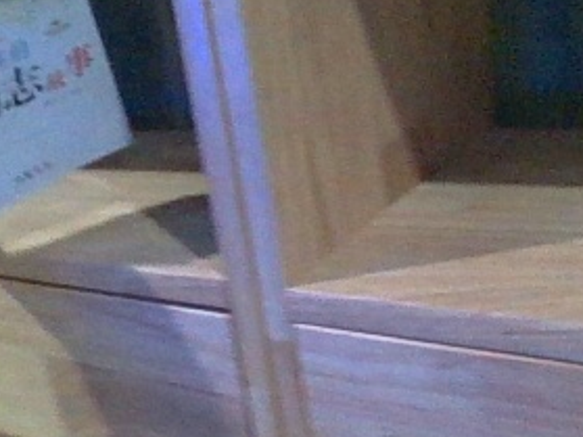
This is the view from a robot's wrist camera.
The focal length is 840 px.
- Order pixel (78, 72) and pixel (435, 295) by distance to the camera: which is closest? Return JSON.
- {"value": "pixel (435, 295)"}
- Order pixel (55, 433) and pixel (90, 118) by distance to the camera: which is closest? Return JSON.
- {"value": "pixel (90, 118)"}
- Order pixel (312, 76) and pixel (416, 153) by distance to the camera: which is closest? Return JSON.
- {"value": "pixel (312, 76)"}
